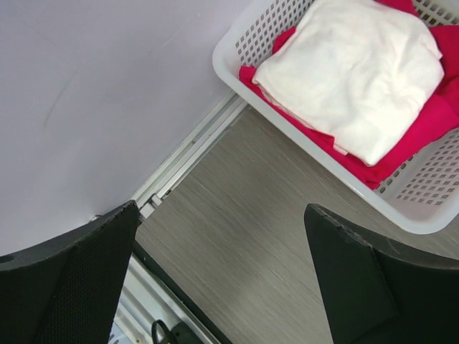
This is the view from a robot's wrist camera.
**remaining TCP advance to the white cloth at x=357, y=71? Answer in a sentence.**
Along the gripper's pointing direction, the white cloth lies ahead of the fingertips by 10.4 inches.

**Which side would I find the white basket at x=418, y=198 on relative to my fingers, left or right? Answer in a sentence.**
With the gripper as reference, the white basket sits to the right.

